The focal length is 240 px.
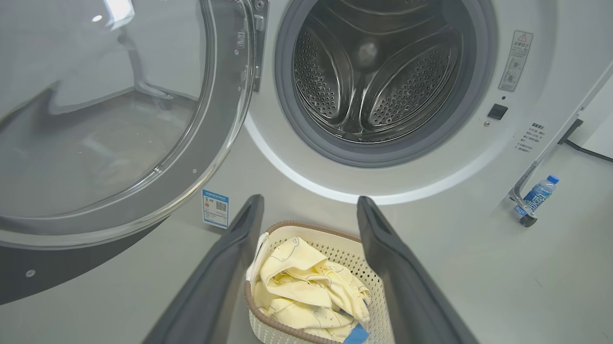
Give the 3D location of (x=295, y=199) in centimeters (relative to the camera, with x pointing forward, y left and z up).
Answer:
(52.5, 2.4, -6.1)

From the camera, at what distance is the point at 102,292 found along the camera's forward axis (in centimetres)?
46.5

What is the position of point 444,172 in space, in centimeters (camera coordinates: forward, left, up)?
(44.4, -25.3, -0.2)

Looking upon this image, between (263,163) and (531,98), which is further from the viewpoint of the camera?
(263,163)

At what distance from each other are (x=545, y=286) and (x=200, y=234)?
105.9 centimetres

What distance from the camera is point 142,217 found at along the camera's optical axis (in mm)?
211

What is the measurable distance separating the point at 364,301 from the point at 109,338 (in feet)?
1.582

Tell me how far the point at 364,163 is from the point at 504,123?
23.2 centimetres

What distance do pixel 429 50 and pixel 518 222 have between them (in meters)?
1.042

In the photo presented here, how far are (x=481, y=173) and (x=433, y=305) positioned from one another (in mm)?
443

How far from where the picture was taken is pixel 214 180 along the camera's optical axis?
53.6 centimetres

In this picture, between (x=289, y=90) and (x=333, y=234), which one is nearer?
(x=289, y=90)

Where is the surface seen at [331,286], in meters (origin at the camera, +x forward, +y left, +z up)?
(0.506, -0.051, -0.238)

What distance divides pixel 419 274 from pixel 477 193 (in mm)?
458

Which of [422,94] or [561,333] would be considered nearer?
[422,94]

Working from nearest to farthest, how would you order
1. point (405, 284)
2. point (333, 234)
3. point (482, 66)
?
1. point (405, 284)
2. point (482, 66)
3. point (333, 234)

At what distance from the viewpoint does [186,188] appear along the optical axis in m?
0.252

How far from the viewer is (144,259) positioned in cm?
53.8

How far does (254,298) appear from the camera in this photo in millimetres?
424

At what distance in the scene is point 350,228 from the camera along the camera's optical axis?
21.23 inches

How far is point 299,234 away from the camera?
0.544 metres

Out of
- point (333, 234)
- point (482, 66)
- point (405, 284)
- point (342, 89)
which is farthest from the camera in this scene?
point (333, 234)

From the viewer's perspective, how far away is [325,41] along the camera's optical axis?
15.32 inches
